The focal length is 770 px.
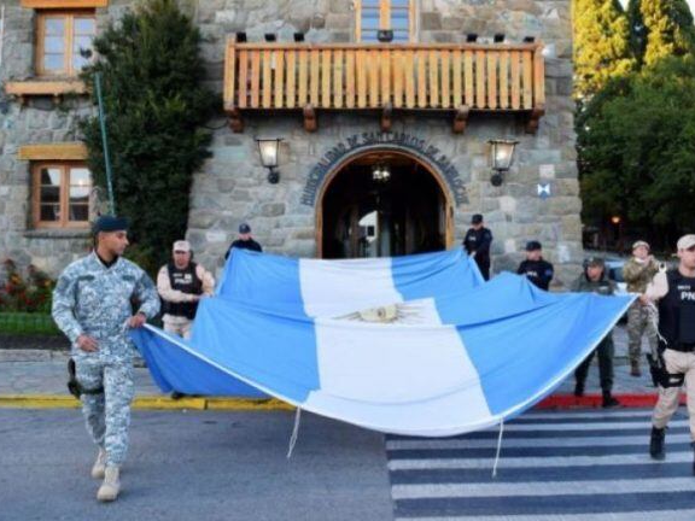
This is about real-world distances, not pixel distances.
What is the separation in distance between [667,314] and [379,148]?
8727 mm

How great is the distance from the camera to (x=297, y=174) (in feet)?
47.8

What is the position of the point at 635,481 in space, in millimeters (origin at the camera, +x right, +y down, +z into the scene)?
(2318, 1785, 6051)

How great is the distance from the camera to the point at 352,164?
66.5 feet

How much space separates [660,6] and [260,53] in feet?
169

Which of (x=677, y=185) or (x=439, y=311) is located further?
(x=677, y=185)

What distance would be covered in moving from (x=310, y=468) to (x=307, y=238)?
8283 millimetres

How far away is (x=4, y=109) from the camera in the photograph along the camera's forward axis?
15949 mm

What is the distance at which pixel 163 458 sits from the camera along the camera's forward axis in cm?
694

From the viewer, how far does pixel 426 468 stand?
6530 millimetres

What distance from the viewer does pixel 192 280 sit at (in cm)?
955

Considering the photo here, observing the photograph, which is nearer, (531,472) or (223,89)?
(531,472)

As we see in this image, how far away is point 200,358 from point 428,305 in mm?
3898

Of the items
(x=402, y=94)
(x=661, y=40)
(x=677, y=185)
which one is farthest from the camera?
(x=661, y=40)

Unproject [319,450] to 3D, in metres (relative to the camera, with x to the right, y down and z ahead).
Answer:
(-0.26, 1.77, 7.18)

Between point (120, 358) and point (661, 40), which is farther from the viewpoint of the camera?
point (661, 40)

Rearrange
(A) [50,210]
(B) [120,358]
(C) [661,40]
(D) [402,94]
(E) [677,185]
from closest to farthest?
(B) [120,358] < (D) [402,94] < (A) [50,210] < (E) [677,185] < (C) [661,40]

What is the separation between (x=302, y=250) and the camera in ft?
47.6

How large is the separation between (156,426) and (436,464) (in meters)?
3.31

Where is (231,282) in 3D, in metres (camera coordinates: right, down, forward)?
(-1.66, 0.32, 11.06)

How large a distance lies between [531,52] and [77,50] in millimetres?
9129

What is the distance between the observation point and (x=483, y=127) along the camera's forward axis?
1441cm

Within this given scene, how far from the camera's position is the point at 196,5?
14922 millimetres
